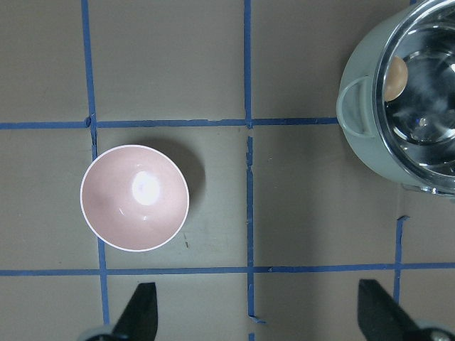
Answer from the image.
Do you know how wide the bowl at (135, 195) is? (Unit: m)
0.148
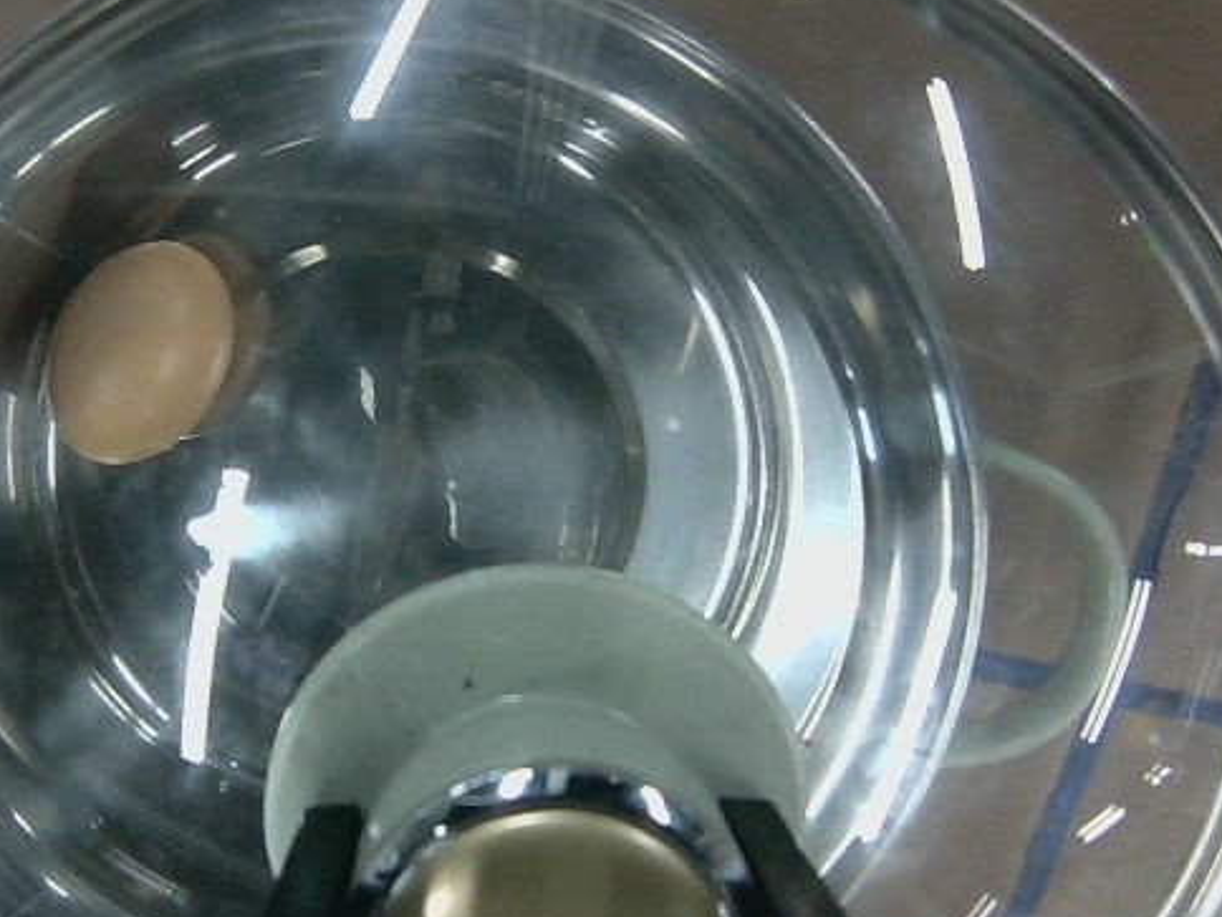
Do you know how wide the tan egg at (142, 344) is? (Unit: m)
0.043
